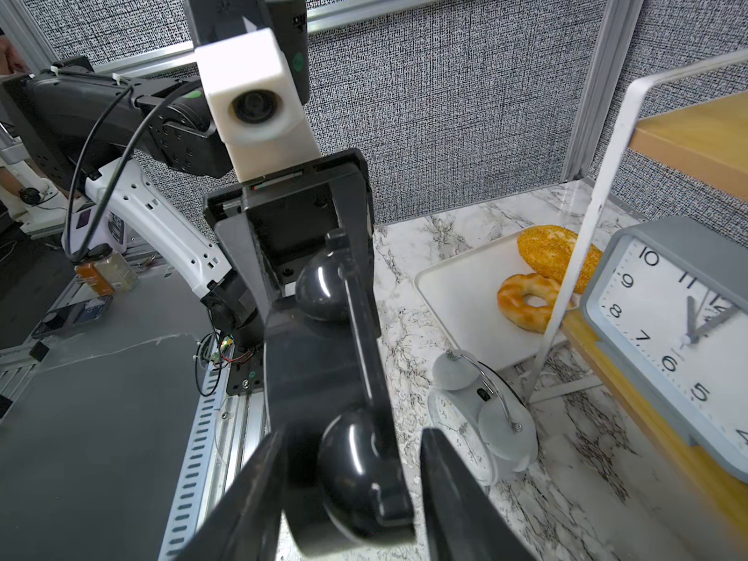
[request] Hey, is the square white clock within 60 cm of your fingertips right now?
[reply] yes
